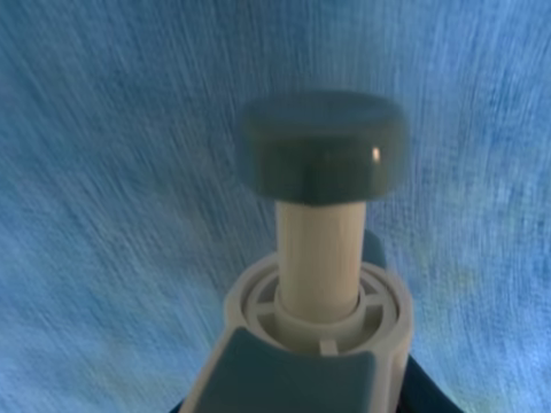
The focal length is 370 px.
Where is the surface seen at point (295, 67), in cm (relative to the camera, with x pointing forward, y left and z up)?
(9.6, -0.5, 3.6)

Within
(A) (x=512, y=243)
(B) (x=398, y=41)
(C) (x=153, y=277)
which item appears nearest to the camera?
(B) (x=398, y=41)

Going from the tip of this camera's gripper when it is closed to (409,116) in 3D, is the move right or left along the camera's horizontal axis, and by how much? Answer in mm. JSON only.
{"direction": "right", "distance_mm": 28}

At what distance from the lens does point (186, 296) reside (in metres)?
0.136

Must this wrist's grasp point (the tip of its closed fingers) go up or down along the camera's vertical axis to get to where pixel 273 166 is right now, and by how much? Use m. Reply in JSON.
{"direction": "up", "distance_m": 0.043}

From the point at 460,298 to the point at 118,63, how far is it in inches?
4.98

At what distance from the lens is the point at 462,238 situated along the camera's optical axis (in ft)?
0.365

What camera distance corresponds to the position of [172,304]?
5.44 inches

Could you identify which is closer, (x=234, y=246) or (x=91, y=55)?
(x=91, y=55)

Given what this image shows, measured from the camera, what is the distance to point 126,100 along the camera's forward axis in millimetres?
105

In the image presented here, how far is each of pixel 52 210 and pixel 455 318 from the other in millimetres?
140

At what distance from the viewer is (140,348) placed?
0.495 feet

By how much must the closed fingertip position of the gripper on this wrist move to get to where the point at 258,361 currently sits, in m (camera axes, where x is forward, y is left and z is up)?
(-0.030, 0.011, 0.009)

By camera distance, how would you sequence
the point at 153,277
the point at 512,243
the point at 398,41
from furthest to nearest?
the point at 153,277 > the point at 512,243 > the point at 398,41

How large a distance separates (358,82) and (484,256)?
0.224 feet

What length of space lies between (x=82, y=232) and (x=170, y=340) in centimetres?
5.3

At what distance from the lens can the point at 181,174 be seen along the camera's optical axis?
0.114 metres

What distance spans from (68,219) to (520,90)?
0.457 ft

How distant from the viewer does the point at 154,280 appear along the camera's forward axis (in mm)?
134

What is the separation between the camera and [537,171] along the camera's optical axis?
99 mm

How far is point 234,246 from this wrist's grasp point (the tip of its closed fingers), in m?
0.041

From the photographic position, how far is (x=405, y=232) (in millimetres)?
113

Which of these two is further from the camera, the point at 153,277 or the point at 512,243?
the point at 153,277

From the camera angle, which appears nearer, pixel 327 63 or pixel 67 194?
pixel 327 63

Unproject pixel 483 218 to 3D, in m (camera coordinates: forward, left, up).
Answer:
(0.107, -0.063, -0.004)

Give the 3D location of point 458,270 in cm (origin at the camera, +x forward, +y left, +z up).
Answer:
(11.7, -6.0, -2.1)
